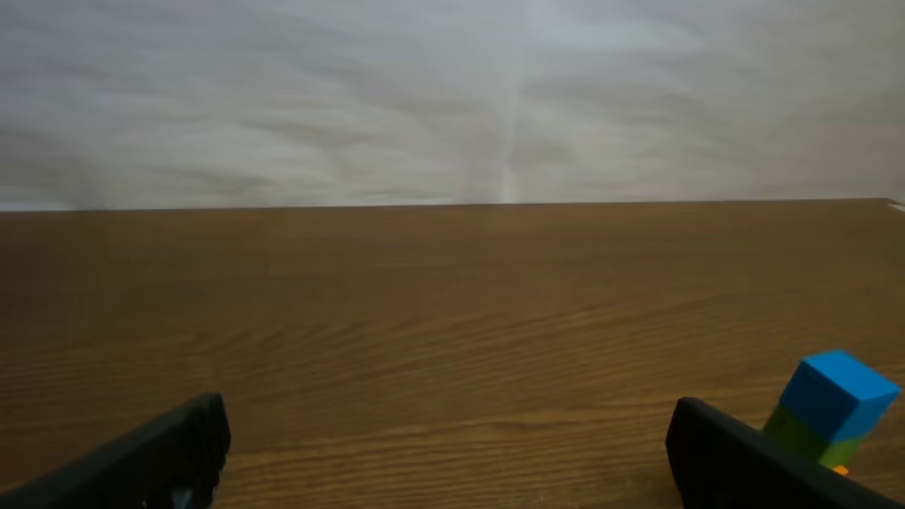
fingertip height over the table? The drop is 17.9 centimeters.
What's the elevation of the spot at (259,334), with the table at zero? Its height is 0.0 centimeters.
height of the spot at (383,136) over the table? It's 9.6 centimeters up.
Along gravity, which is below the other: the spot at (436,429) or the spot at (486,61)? It's the spot at (436,429).
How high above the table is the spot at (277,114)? Its height is 12.0 centimeters.
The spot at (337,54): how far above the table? Its height is 19.3 centimeters.
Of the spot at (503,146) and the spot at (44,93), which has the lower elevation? The spot at (503,146) is lower.
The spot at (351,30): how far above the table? It's 22.1 centimeters up.
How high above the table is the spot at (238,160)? It's 6.1 centimeters up.
